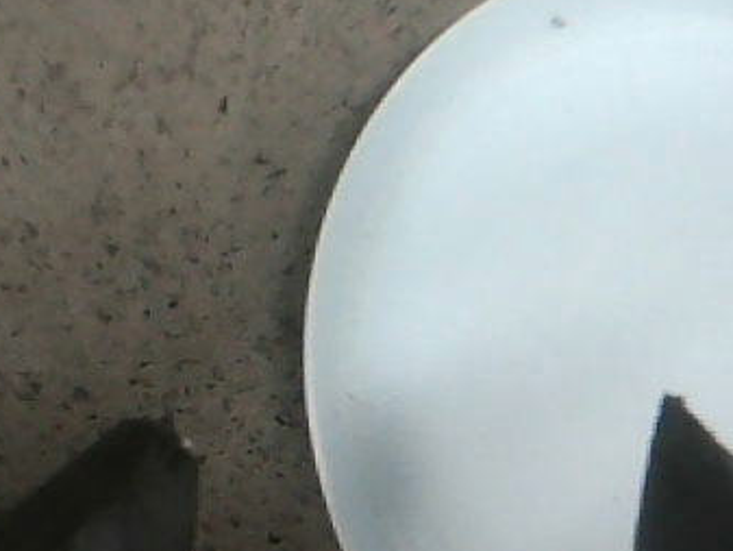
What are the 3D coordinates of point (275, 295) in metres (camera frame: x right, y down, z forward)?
(-0.018, 0.004, 0.214)

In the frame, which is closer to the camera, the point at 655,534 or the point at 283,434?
the point at 655,534

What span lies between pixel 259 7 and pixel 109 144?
44 mm

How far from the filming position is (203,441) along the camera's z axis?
0.671 ft

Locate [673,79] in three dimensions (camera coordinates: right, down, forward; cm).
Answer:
(7.0, -4.4, 23.8)

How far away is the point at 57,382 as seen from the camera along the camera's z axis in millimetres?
203

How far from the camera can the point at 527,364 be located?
0.216m

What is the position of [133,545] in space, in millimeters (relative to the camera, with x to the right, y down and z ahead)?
(-22, 25, 102)

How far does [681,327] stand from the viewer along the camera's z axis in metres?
0.224

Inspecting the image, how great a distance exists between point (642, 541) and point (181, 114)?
0.135 meters

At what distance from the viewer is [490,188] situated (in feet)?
0.731

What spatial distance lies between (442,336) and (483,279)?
0.050 ft

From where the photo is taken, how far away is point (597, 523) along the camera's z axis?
0.209m

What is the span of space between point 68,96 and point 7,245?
33mm

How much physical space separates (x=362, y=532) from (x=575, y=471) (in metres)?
0.048

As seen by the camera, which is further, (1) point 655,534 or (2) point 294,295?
(2) point 294,295

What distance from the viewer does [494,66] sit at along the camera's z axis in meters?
0.224

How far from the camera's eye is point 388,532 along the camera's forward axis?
0.637 feet

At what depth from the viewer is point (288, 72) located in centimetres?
22.7

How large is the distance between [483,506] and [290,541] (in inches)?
1.48
